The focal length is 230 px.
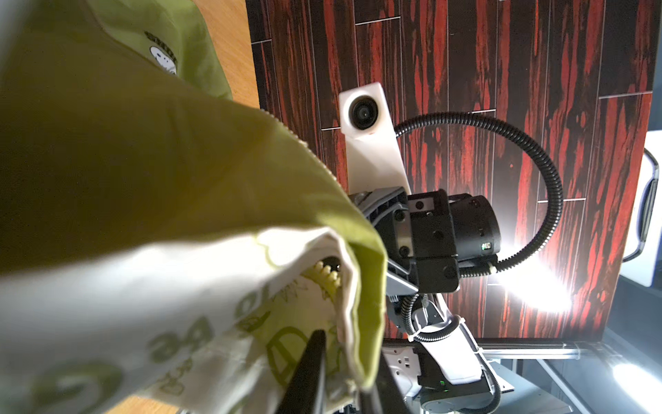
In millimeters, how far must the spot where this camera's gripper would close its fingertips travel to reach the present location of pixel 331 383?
24

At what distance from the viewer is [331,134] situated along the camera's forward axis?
639mm

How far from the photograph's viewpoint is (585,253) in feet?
2.09

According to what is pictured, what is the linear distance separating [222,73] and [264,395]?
0.40 m

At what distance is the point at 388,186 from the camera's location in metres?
0.17

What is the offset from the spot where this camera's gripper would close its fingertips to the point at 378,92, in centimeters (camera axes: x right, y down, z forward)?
(2.6, -12.7, 6.5)

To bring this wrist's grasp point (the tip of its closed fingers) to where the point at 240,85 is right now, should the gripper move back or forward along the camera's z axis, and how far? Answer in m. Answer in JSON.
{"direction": "forward", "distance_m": 0.414}

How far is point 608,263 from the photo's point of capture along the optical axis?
63.8 centimetres

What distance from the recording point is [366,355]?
0.250ft

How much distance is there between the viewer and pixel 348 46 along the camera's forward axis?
1.939 feet

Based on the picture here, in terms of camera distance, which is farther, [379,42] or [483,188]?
[483,188]

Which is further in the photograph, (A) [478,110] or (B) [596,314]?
(B) [596,314]

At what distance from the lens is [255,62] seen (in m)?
0.62

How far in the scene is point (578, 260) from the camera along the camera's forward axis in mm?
645

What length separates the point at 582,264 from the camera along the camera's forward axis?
0.65m

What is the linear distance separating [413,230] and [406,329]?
0.446ft

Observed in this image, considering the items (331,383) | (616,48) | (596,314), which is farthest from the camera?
(596,314)

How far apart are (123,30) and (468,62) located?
2.136 feet

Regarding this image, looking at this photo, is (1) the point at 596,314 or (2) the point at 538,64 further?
(1) the point at 596,314

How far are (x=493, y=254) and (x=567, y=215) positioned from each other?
0.63 m

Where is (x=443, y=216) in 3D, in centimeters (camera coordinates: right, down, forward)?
(7.2, 0.3, 16.5)

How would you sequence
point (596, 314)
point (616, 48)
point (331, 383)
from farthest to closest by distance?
point (596, 314) > point (616, 48) > point (331, 383)

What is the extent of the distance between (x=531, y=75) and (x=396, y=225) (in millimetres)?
664

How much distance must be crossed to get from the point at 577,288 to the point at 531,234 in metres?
0.21

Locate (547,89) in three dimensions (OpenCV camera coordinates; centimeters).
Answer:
(49.7, -27.7, 56.3)

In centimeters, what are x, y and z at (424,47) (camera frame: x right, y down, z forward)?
(20.5, -37.9, 57.4)

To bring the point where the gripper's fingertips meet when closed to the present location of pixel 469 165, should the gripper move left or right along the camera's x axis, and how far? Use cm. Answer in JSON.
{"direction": "right", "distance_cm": 34.0}
